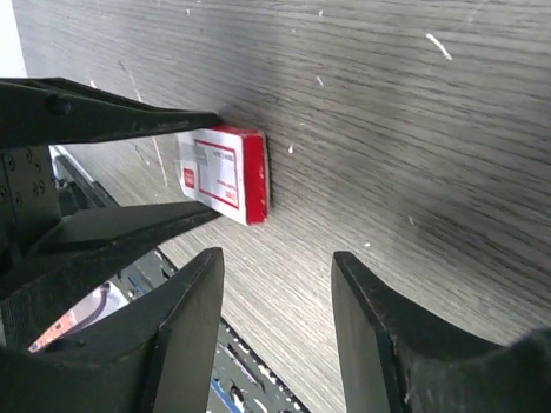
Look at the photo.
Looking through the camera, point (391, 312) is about 90 millimeters away.
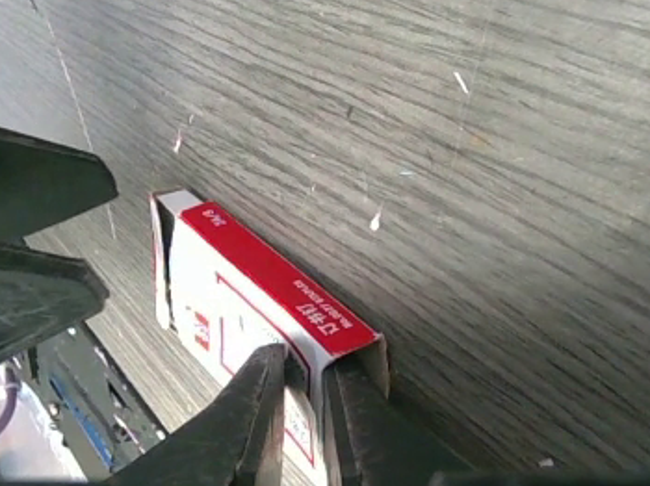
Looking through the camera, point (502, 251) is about 109 millimeters away.
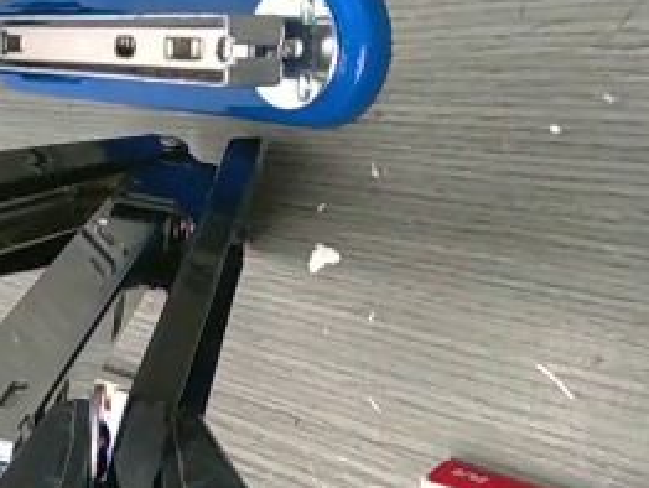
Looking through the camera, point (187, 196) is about 217 millimeters away.
